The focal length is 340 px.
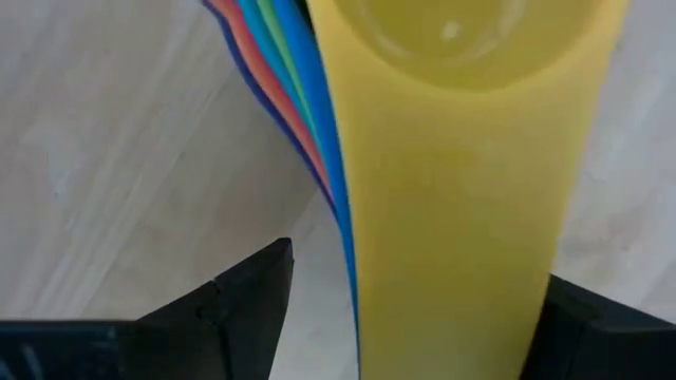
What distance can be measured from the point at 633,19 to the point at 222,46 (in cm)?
15.5

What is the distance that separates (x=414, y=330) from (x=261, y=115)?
87mm

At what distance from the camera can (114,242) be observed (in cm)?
12.1

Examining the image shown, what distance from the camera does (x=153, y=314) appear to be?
0.200 ft

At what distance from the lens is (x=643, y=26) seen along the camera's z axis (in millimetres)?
132

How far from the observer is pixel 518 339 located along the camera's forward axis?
0.07 metres

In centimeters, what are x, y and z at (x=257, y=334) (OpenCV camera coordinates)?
(-1.8, 3.1, 7.4)

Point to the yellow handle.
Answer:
(454, 201)

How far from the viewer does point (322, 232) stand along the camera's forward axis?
128 mm

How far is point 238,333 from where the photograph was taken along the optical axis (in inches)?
2.55

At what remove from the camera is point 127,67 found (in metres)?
0.12

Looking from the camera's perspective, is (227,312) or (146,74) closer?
(227,312)

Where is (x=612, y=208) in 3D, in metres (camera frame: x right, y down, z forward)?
(0.111, 0.006, 0.138)

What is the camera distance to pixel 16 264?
11.8cm

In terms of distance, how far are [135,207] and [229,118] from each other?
4.6 cm

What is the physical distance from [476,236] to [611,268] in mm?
119

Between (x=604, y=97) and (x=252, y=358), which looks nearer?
(x=252, y=358)
